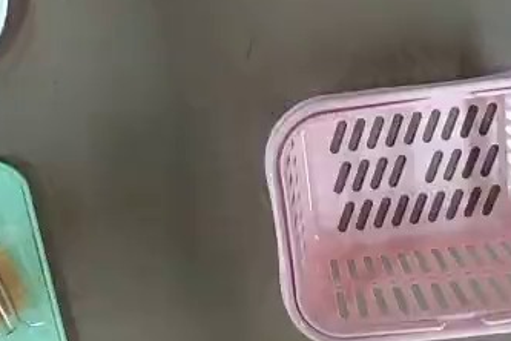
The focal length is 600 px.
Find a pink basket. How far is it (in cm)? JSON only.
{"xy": [459, 208], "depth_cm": 59.3}
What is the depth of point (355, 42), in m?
0.56
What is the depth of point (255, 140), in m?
0.59
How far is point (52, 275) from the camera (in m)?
0.63
